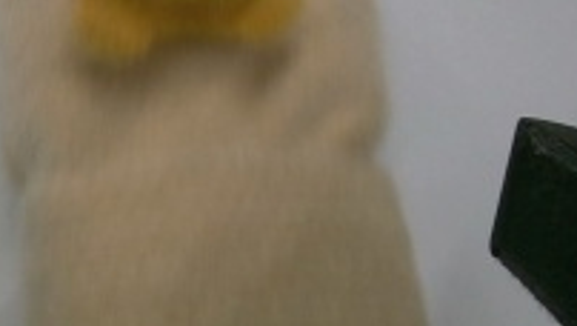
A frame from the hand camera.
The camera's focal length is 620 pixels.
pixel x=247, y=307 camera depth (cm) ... 10.7
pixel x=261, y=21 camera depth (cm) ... 13.2
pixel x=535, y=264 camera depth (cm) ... 9.5
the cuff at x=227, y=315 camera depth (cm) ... 10.5
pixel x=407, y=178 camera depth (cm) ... 16.7
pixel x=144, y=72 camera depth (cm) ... 12.5
